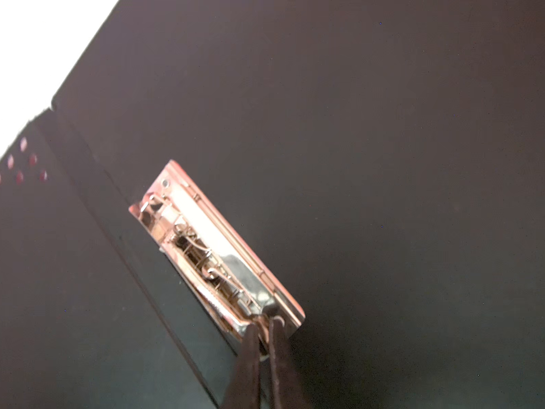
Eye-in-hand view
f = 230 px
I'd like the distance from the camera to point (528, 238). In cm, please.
about 8.7 centimeters
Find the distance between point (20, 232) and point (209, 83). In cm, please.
about 14.7 centimeters
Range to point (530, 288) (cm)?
about 8.5 centimeters
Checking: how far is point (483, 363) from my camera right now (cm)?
about 8.5 centimeters
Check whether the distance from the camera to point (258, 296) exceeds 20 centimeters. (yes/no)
no
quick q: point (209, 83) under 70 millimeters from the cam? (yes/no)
no
